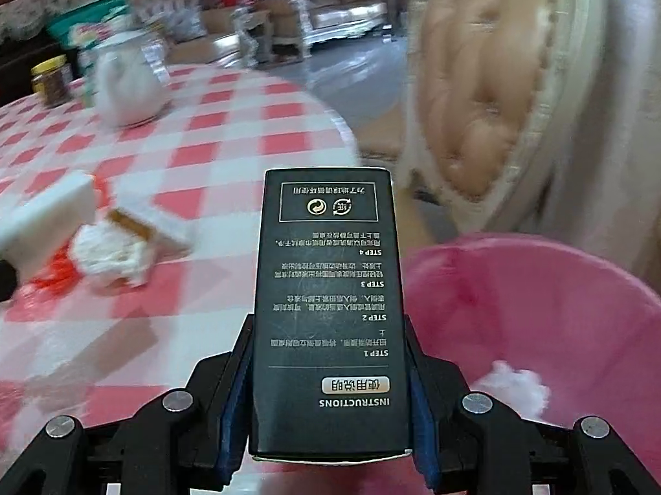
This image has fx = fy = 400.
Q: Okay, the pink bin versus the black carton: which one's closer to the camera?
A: the black carton
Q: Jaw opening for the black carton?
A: around 3.8 cm
